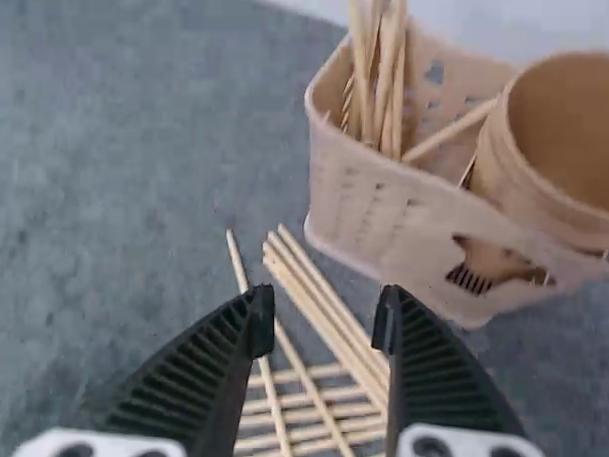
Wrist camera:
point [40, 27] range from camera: 39.0 centimeters.
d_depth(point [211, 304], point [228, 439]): 22.0 centimeters.
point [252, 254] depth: 32.8 centimeters.
